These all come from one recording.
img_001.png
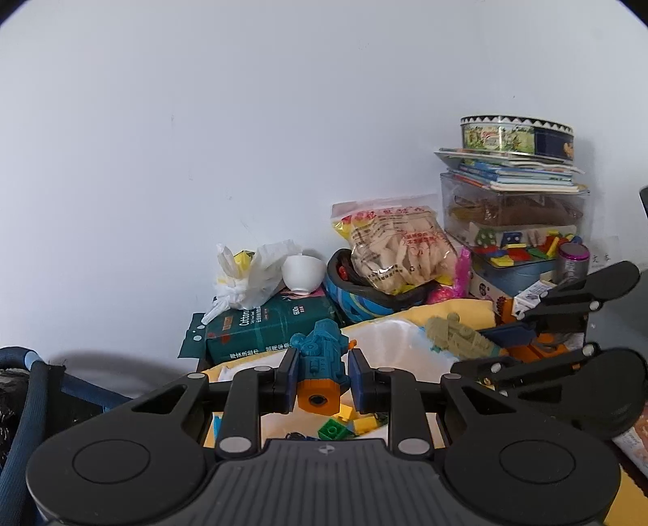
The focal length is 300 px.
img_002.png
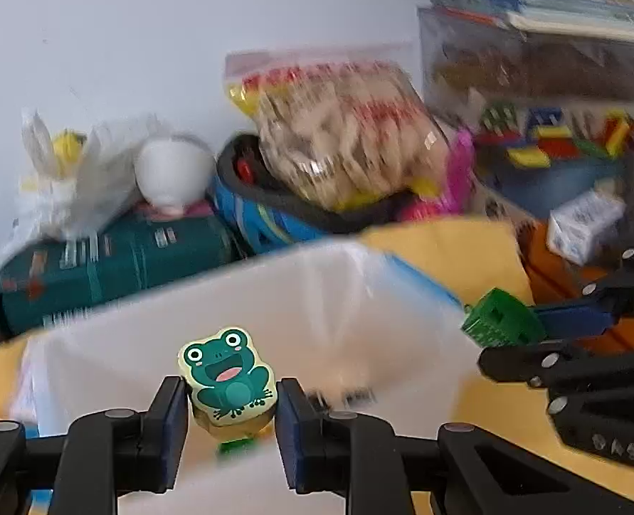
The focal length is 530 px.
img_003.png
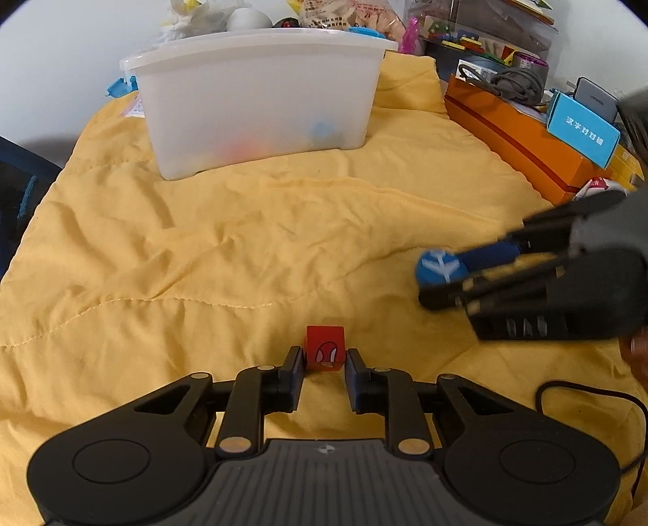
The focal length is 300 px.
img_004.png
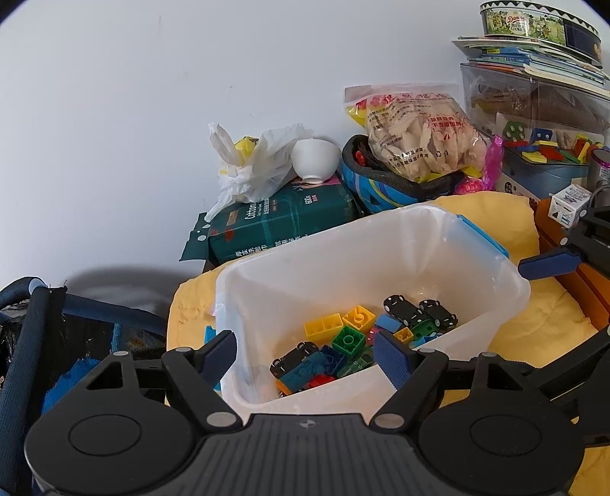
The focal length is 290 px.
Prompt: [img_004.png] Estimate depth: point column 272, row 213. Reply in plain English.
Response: Close to 18.9 inches.

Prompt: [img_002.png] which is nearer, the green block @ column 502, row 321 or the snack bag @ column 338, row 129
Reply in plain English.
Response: The green block is the nearer one.

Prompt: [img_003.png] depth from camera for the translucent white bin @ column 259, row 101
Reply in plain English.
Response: Somewhere near 9.6 inches.

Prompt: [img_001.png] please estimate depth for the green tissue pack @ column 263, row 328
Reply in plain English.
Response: It's roughly 22.2 inches from the lens.

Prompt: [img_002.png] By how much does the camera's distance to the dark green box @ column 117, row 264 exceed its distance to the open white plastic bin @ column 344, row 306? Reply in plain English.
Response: About 2.7 inches.

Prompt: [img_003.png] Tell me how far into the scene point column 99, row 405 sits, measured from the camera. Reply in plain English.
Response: The depth is 4.9 inches.

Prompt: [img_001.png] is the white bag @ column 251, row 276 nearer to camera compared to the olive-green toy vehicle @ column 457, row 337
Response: No.

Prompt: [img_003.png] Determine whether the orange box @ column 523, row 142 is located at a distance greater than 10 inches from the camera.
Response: Yes.

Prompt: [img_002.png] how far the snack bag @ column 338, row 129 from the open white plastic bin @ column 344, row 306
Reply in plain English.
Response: It's about 9.1 inches.

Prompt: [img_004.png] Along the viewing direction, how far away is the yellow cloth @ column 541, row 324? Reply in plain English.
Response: Maybe 11.1 inches.

